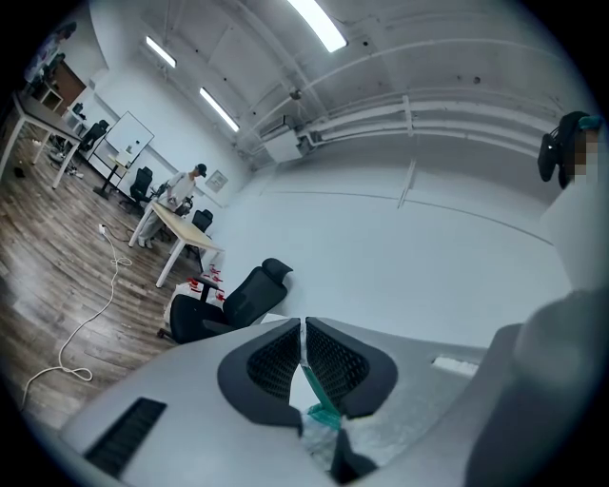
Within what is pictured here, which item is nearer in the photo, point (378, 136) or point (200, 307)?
point (200, 307)

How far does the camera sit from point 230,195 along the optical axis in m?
4.178

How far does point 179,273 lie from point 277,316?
2.222 metres

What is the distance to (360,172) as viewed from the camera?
1.611m

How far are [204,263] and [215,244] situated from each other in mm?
970

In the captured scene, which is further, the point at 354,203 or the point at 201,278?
the point at 354,203

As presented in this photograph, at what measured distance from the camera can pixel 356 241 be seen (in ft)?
3.828

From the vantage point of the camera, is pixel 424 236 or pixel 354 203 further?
pixel 354 203

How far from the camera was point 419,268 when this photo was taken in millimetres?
791

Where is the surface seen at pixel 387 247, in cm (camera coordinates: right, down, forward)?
(63.3, 1.7, 98.7)

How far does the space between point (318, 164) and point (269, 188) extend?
1.123 metres

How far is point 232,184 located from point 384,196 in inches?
172.63

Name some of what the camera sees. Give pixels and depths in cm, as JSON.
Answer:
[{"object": "plain white wall", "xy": [400, 267], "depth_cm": 86.8}]

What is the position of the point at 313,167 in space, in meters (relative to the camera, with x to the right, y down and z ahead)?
(0.189, -1.359, 2.342)

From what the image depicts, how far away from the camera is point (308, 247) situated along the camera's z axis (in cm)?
142.0

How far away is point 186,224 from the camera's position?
2.081 m

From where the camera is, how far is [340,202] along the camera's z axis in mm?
1519

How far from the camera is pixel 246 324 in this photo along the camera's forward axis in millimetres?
979
